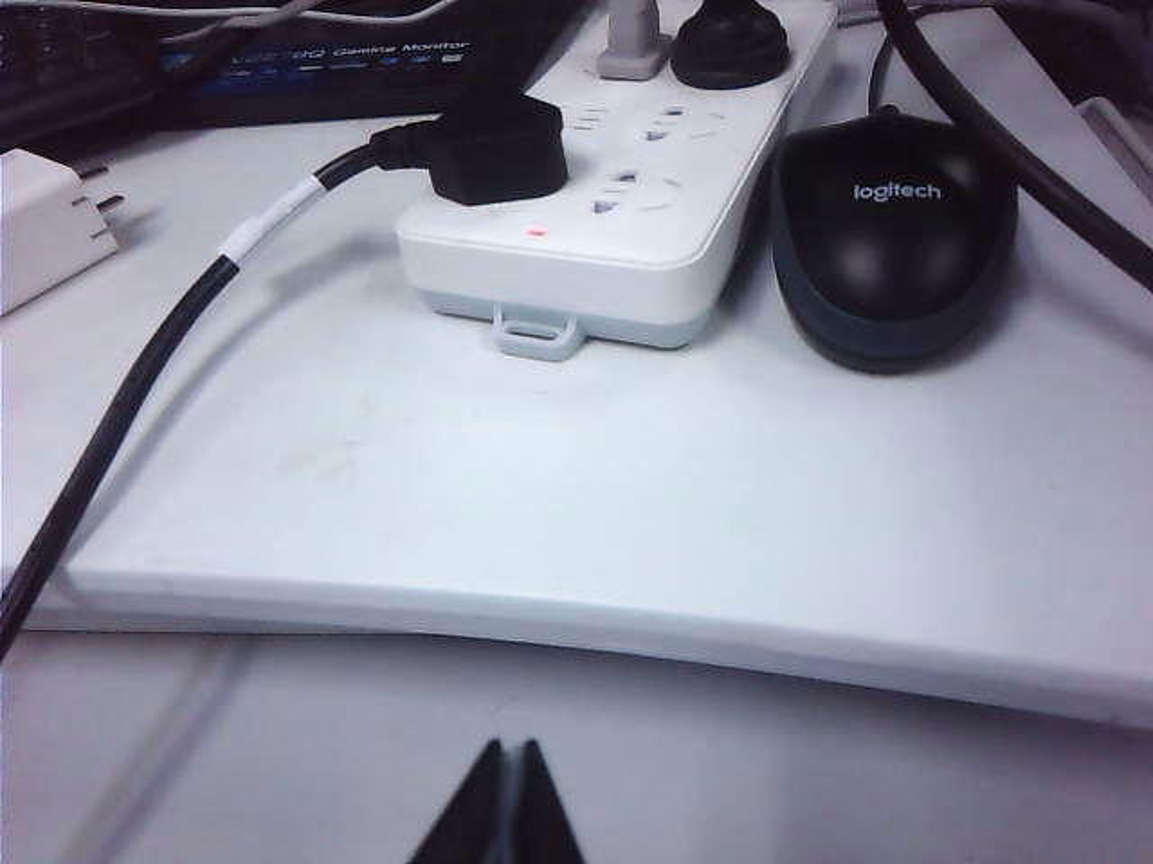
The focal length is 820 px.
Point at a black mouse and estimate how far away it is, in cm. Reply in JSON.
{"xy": [892, 224], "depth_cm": 19.1}
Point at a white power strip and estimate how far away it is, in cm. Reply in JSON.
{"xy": [613, 200], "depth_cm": 21.9}
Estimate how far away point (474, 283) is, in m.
0.22
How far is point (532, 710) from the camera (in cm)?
18.1
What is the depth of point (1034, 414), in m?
0.19
